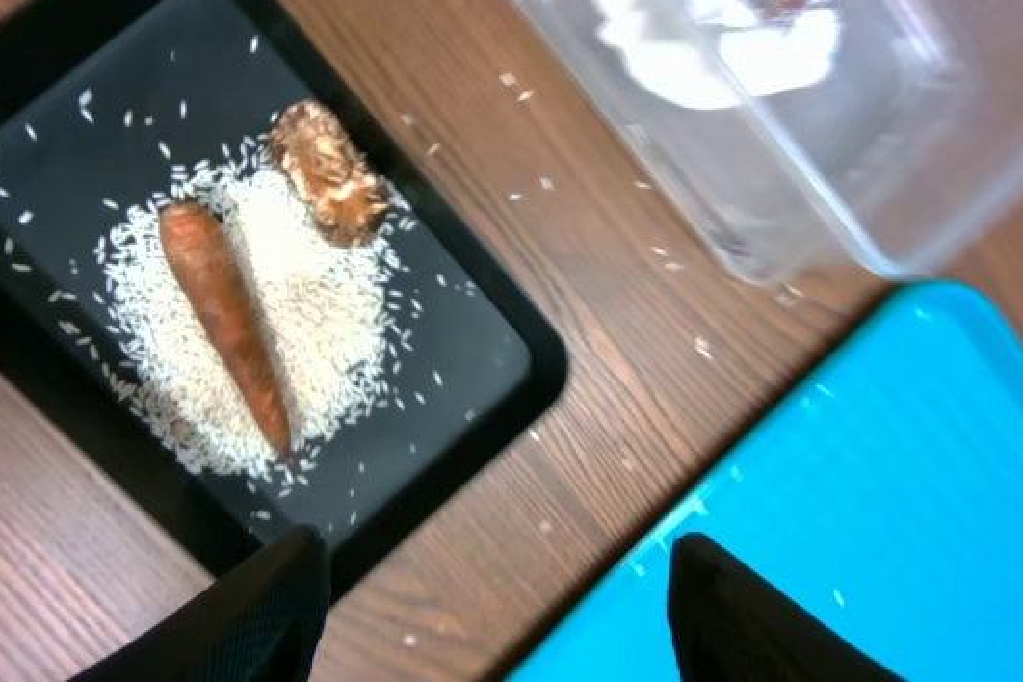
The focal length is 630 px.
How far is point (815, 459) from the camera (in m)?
0.36
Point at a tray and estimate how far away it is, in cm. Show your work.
Pixel: (210, 49)
Opposite edges: (49, 413), (373, 120)
Size in the image = sqrt((373 - 49)^2 + (413 - 120)^2) = 437 px
Actual size ≈ 19.5 cm
Distance = focal length * actual size / size in the image = 630 * 19.5 / 437 = 28.1 cm
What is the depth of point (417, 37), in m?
0.31
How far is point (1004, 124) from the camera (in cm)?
30.9
